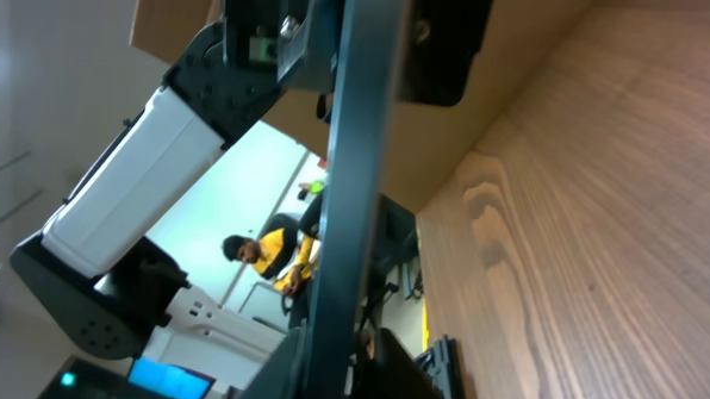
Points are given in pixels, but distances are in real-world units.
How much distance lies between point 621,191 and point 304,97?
0.536 m

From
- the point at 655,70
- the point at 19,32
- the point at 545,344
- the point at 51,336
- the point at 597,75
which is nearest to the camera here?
the point at 545,344

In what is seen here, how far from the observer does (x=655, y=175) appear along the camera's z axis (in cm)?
38.9

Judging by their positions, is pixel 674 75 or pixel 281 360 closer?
pixel 281 360

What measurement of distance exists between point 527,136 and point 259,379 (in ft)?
2.158

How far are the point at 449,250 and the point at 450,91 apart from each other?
56.2cm

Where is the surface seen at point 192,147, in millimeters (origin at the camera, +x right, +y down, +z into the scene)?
(-112, -36, 261)

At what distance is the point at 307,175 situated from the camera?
2445 millimetres

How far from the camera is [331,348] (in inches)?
2.46

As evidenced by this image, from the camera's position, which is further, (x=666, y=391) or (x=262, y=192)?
(x=262, y=192)

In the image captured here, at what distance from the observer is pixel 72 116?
245.7cm

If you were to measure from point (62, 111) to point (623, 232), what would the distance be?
3057 millimetres

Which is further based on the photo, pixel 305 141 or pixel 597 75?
pixel 305 141

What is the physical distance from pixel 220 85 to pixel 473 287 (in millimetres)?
464

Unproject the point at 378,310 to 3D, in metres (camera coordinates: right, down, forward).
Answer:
(0.162, 0.786, 2.739)

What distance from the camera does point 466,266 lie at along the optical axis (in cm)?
61.0

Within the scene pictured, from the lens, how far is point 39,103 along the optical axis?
7.914 feet

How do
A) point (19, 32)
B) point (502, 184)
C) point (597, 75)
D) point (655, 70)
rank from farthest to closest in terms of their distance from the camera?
point (19, 32) > point (502, 184) > point (597, 75) > point (655, 70)

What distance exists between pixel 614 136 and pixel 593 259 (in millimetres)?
160

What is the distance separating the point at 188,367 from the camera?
0.365m

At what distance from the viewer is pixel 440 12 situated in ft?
0.461

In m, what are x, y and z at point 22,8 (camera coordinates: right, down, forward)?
(-1.908, -1.093, 2.141)

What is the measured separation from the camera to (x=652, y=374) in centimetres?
30.5
